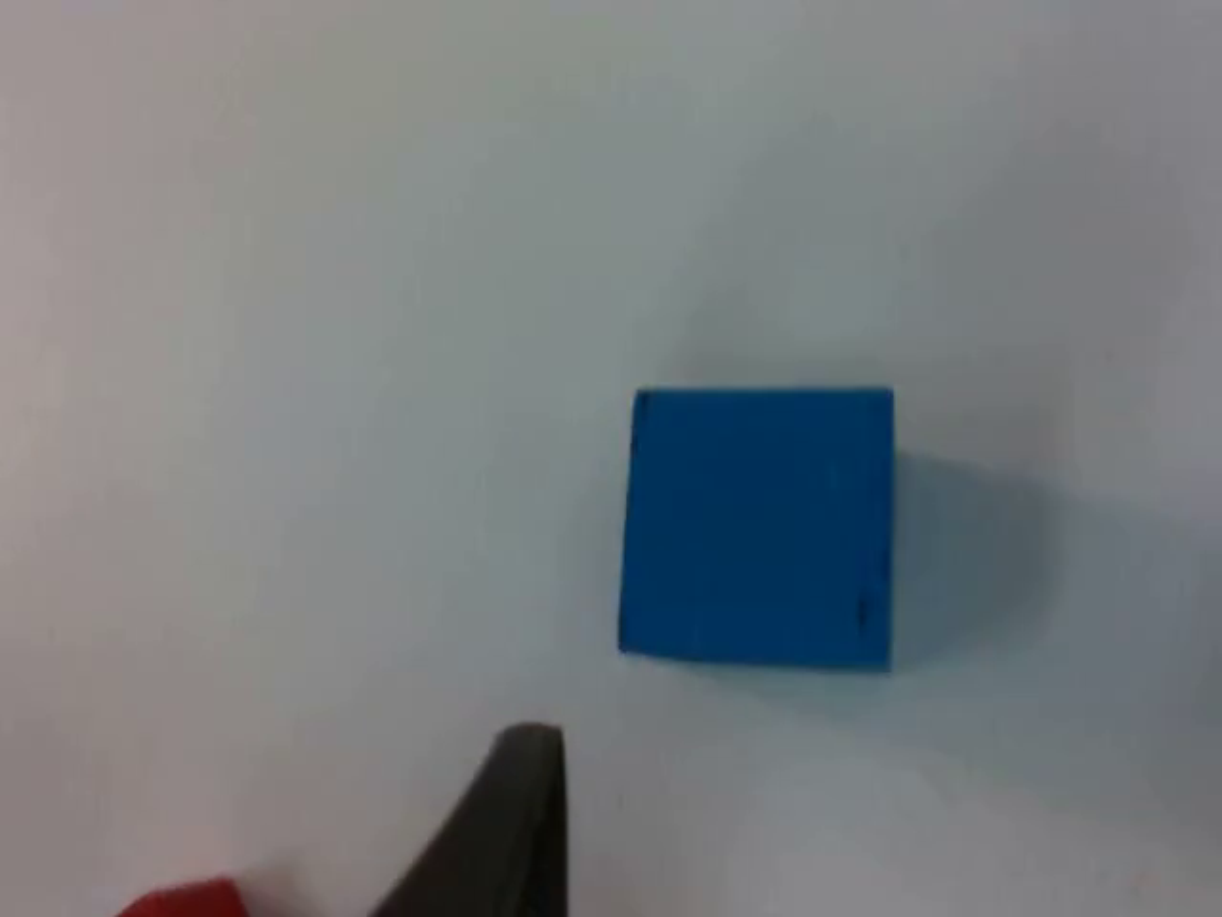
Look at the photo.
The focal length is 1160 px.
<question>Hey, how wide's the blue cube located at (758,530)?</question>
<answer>Approx. 51 millimetres</answer>
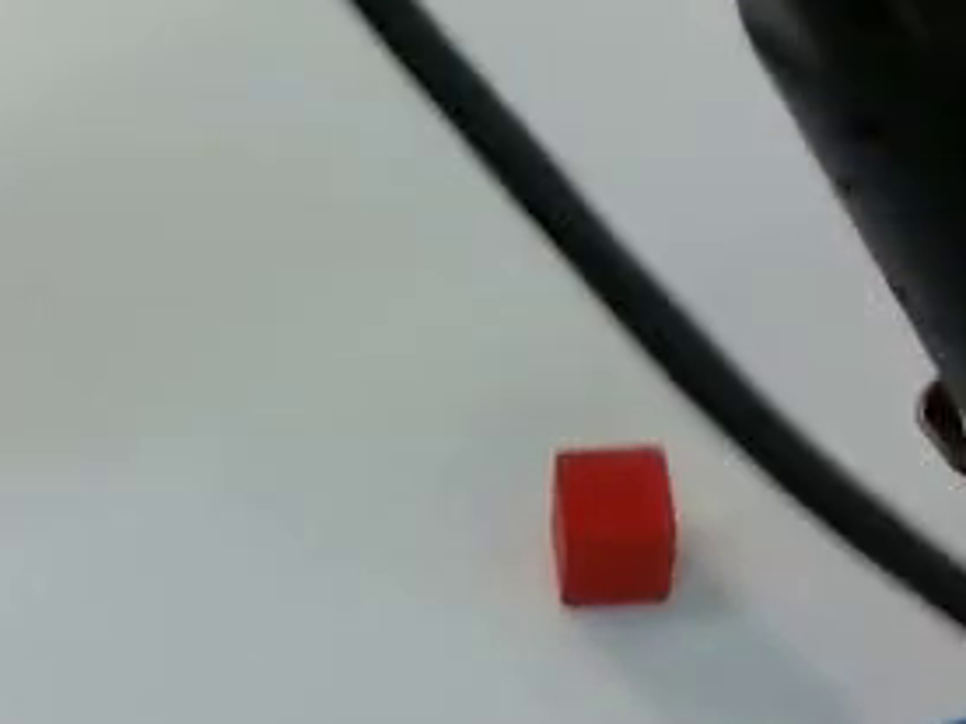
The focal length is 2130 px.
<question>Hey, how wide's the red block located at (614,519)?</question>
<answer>Approx. 30 millimetres</answer>
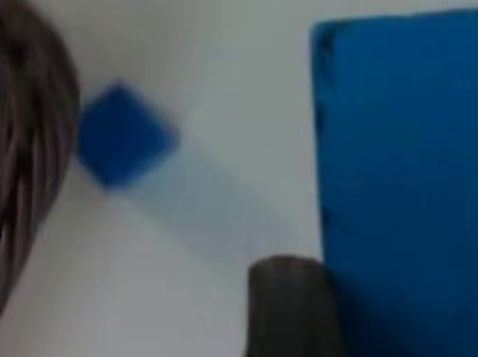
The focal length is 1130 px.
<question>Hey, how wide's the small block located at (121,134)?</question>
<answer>Approx. 33 millimetres</answer>
